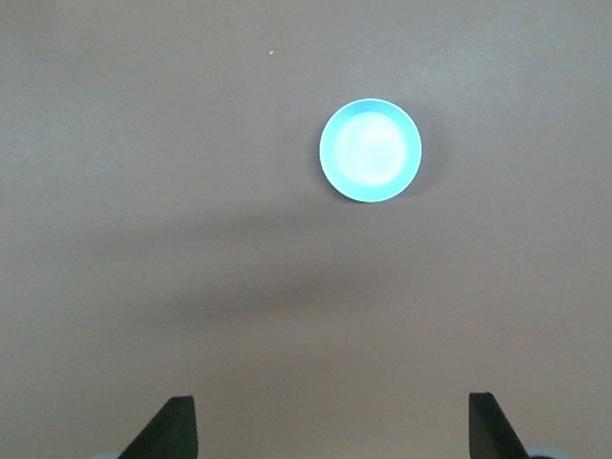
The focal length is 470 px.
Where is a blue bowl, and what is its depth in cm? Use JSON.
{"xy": [370, 150], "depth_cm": 58.3}
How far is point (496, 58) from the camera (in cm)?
56.5
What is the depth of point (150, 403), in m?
0.661
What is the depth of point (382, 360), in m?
0.643
